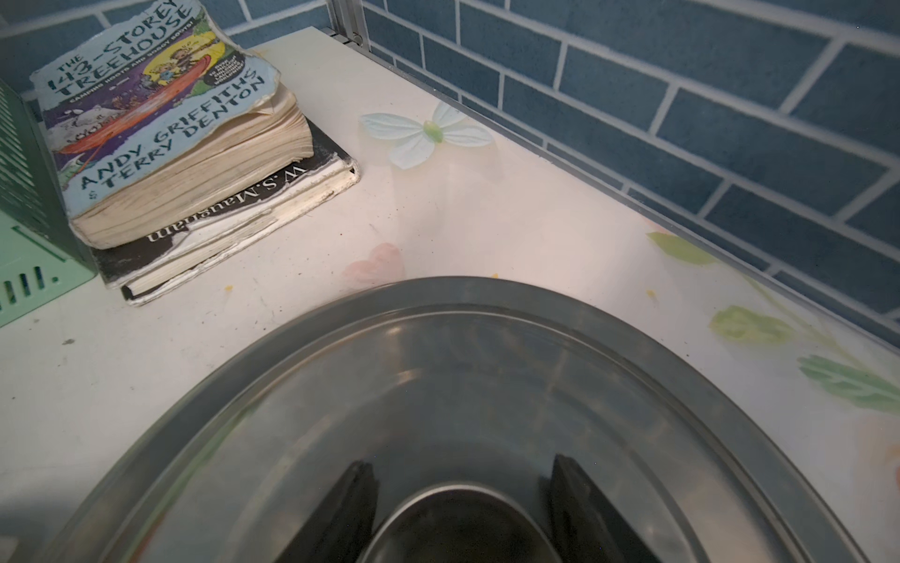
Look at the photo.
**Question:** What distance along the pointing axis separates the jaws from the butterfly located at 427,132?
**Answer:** 225 mm.

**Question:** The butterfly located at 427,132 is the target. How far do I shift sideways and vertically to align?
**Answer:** Left 25 mm, up 81 mm.

